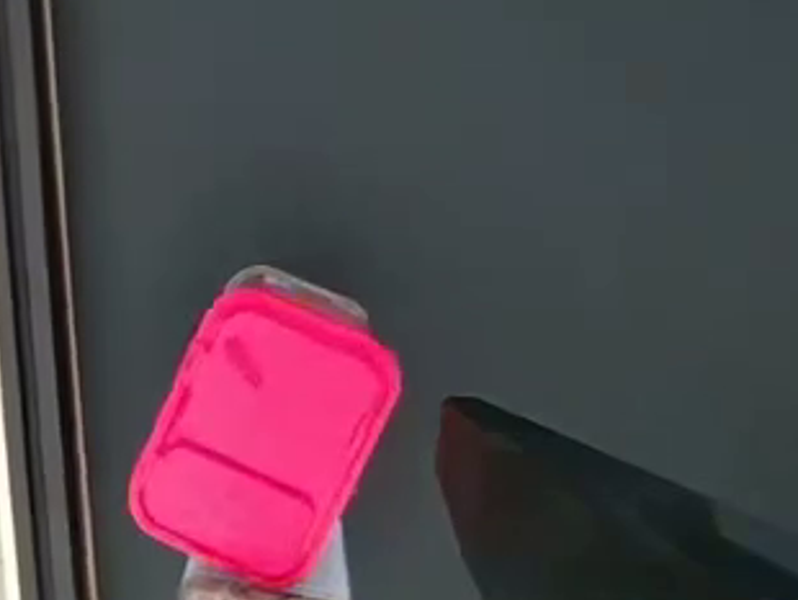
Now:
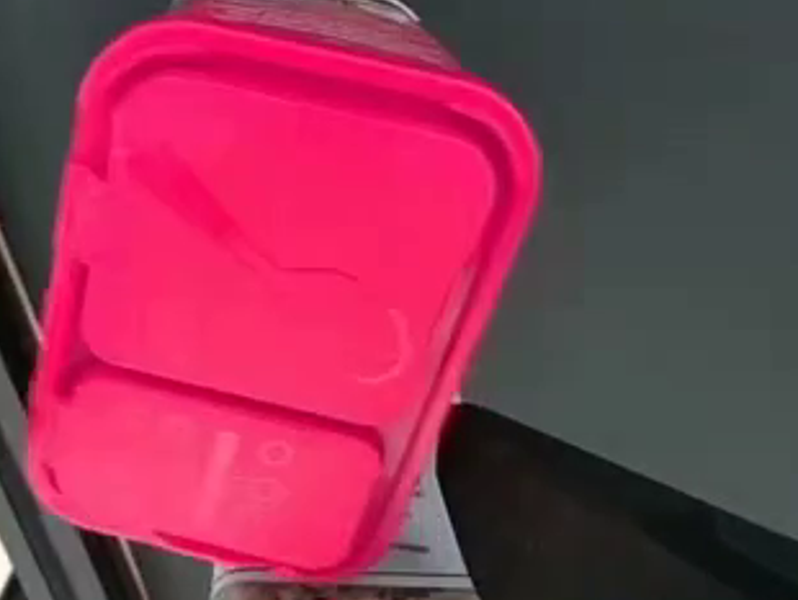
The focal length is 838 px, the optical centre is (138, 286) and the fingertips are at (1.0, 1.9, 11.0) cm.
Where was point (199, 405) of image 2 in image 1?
[230, 470]
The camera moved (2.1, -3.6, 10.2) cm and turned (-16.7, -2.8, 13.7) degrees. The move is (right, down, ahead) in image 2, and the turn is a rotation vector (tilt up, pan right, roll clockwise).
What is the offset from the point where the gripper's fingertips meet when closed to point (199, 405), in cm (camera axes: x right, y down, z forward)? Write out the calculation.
Match in image 1: (230, 470)
Lens distortion: small
With the camera's turn undone = (230, 470) rotated by (16.7, 2.8, -13.7) degrees = (281, 194)
Parallax in y = 194 − 405 = -211 px
Pixels from centre = 194 − 286 = -92 px
Depth = (focal length × move down − pixels from centre × move ahead) / parallax = (838 × (-3.6) − (-92) × 10.2) / (-211) = (-3016.8 − (-938.4)) / (-211) = -2078.4 / (-211) = 9.9 cm
Right of the camera = (x − centre x) × depth / focal length = (199 − 138) × 9.9 / 838 = 0.7 cm
Down from the camera = (y − centre y) × depth / focal length = (405 − 286) × 9.9 / 838 = 1.4 cm
Offset = (right, down, depth) − fingertips = (0.7, 1.4, 9.9) − (1.0, 1.9, 11.0) = (-0.3, -0.5, -1.1) cm
Between the fingers? yes
